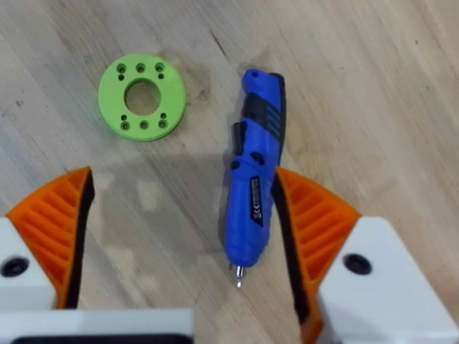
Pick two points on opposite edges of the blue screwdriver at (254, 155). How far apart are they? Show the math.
Real span: about 21.6 cm
Edge pixels: (237, 281), (266, 72)
Span in the image = sqrt((266 - 237)^2 + (281 - 72)^2) = 211 px
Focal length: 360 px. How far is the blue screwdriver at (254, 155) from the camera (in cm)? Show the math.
Depth = focal length * real span / span in the image = 360 * 21.6 / 211 = 36.9 cm
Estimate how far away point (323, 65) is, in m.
0.385
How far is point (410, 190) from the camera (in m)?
0.401
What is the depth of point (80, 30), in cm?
36.1
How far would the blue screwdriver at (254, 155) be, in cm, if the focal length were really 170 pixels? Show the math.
Depth = focal length * real span / span in the image = 170 * 21.6 / 211 = 17.4 cm
